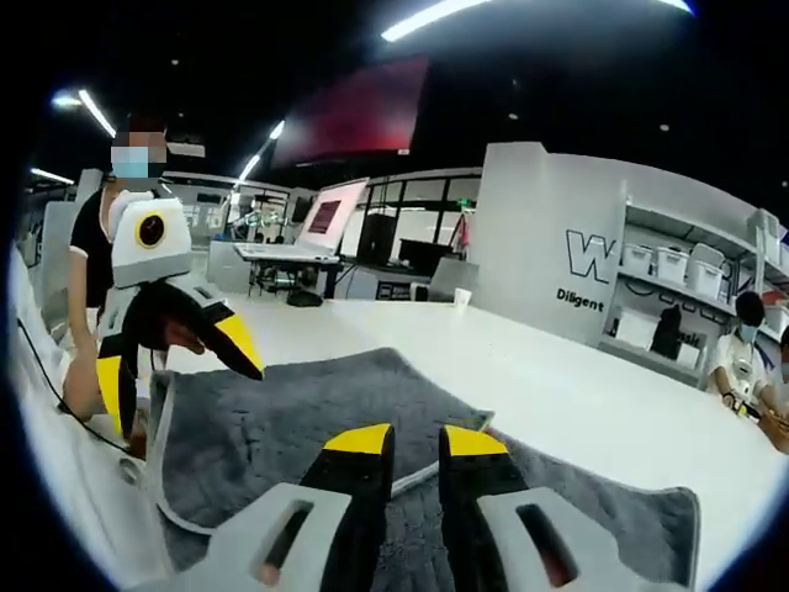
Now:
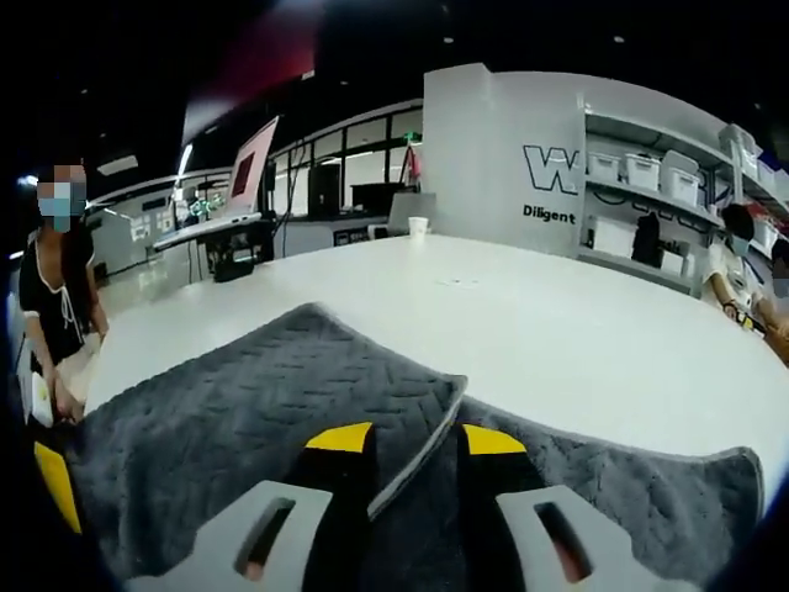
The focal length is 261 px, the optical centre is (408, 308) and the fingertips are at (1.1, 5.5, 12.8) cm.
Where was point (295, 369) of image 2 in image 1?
[382, 390]
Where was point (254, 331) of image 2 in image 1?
[344, 357]
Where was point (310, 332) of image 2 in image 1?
[389, 368]
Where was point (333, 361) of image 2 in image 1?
[408, 390]
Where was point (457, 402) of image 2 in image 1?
[483, 428]
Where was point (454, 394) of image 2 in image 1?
[483, 423]
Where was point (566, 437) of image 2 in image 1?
[549, 458]
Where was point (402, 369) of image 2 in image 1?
[455, 403]
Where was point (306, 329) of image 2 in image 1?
[386, 366]
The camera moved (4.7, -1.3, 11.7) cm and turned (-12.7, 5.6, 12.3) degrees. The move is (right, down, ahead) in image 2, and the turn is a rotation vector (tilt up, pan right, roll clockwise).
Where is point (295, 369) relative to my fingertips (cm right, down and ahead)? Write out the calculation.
Match in image 1: (382, 390)
Lens distortion: too large to triangulate
Depth by eye ~ 19.6 cm
Right of the camera ~ -9.3 cm
Down from the camera ~ 5.0 cm
From the fingertips = (right, down, depth) - fingertips = (-9.3, 5.0, 19.6) - (1.1, 5.5, 12.8) = (-10.4, -0.5, 6.8) cm
Would the fingertips close on that exact spot? no
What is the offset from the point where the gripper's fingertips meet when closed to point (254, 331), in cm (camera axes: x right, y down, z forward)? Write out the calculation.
Match in image 1: (344, 357)
Lens distortion: too large to triangulate
Depth by eye ~ 24.3 cm
Right of the camera ~ -16.4 cm
Down from the camera ~ 2.4 cm
From the fingertips = (right, down, depth) - fingertips = (-16.4, 2.4, 24.3) - (1.1, 5.5, 12.8) = (-17.5, -3.1, 11.5) cm
Would the fingertips close on that exact spot? no
